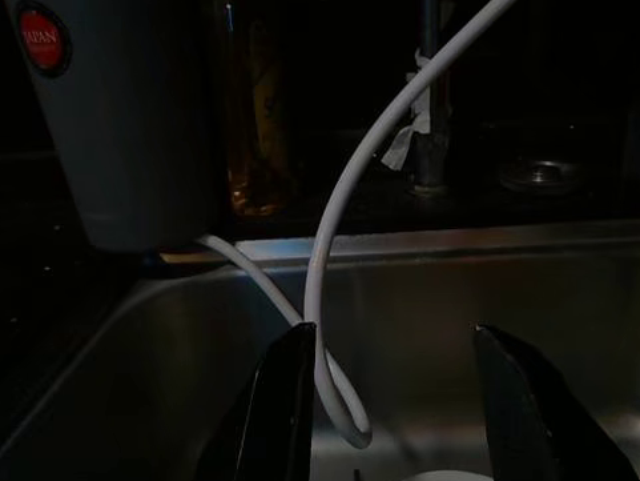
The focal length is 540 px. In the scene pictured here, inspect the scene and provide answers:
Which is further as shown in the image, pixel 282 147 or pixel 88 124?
pixel 282 147

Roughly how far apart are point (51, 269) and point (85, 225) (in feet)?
0.142

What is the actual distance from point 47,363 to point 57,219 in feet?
0.760

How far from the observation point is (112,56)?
37.6cm

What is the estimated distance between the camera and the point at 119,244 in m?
0.435

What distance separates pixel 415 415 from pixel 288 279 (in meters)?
0.179

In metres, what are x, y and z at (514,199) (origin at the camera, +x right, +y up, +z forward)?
(0.172, 0.036, 0.469)

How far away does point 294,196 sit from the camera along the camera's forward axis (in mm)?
514

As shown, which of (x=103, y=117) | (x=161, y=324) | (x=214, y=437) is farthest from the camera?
(x=161, y=324)

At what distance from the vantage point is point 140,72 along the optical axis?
0.387 m

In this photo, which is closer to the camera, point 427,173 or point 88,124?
point 88,124

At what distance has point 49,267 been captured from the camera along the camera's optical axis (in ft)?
1.406

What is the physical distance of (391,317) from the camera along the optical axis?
0.463m

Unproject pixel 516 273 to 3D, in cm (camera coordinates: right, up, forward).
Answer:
(16.4, -2.8, 43.9)

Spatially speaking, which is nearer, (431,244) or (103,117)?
(103,117)

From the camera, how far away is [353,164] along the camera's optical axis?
0.343 metres

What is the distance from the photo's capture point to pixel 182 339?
452 mm

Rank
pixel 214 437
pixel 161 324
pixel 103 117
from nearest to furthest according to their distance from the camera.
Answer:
pixel 214 437 → pixel 103 117 → pixel 161 324

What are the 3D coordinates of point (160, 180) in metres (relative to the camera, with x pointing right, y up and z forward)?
(-0.122, 0.045, 0.420)

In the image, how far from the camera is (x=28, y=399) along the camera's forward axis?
12.42 inches

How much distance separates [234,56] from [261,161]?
8.9 cm

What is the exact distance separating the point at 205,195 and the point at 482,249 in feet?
0.772

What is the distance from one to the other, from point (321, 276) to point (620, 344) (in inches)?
11.42
